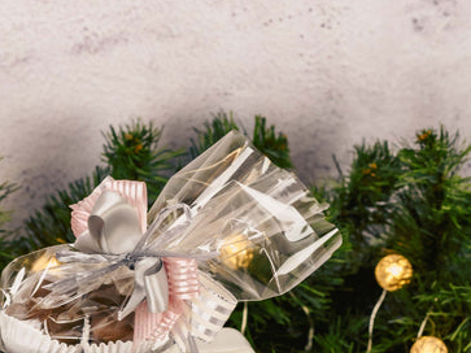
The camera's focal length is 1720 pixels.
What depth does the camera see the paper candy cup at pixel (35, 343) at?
29.8 in
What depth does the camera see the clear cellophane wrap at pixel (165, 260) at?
29.7 in
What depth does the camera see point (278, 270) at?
30.9 in
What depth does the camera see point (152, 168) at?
36.6 in
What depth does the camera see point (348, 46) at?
38.3 in
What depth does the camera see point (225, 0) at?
37.6 in
